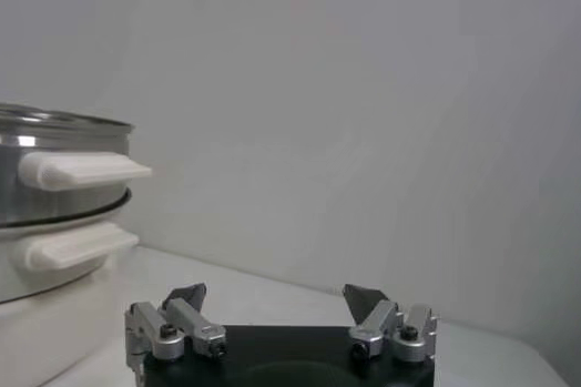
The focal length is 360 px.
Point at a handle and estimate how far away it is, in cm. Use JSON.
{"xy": [51, 170], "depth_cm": 23.3}
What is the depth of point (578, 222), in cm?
46.4
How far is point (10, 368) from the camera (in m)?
0.269
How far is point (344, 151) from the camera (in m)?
0.533
